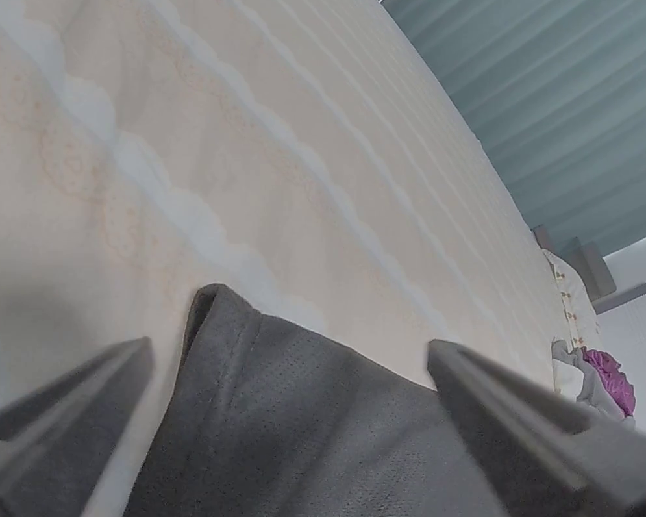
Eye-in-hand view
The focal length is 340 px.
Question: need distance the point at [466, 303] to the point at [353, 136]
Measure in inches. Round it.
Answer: 7

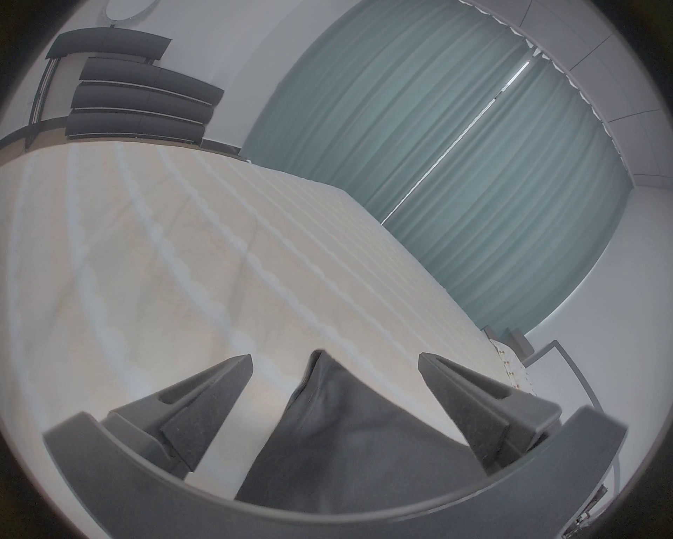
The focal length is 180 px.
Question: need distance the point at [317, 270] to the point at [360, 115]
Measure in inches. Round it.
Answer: 60

